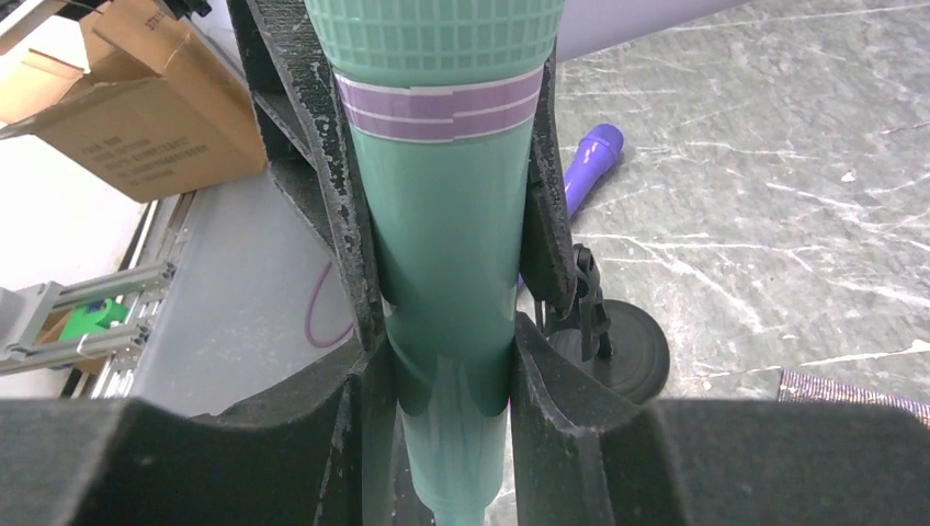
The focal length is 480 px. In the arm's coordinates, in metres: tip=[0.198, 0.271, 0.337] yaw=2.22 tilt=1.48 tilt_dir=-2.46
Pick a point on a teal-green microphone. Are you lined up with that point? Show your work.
Teal-green microphone: pixel (437, 60)
Spot straight below the gripper: (455, 320)
Gap right in the picture ≈ 0.034 m (measured in the arm's xy plane; from this camera angle, the point appears left of the landing spot)
Gap up in the picture ≈ -0.007 m (measured in the arm's xy plane; from this camera angle, the point appears above the landing spot)
Picture right, in the arm's axes = (cos(yaw), sin(yaw)) = (cos(2.22), sin(2.22)) = (-0.605, 0.797)
Picture up, in the arm's axes = (-sin(yaw), cos(yaw)) = (-0.797, -0.605)
Move = gap right × picture right + gap up × picture up = 0.034 × (-0.605, 0.797) + (-0.007) × (-0.797, -0.605) = (-0.015, 0.031) m
Goal = tip + move = (0.198, 0.271) + (-0.015, 0.031) = (0.183, 0.302) m
Length of the move = √((-0.015)² + 0.031²) = 0.034 m
Lined up (within 0.02 m)? 0.034 ≥ 0.02, so no
